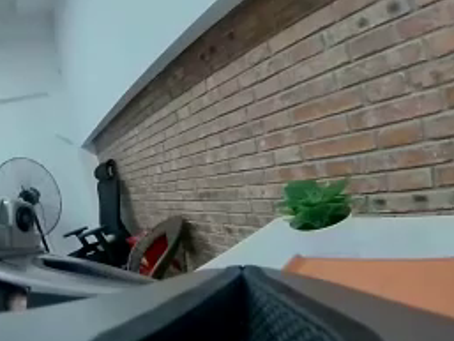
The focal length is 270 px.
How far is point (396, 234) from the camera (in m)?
0.460
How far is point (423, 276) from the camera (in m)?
0.230
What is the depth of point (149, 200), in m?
1.874
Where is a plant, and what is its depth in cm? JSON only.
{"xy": [315, 205], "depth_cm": 39.5}
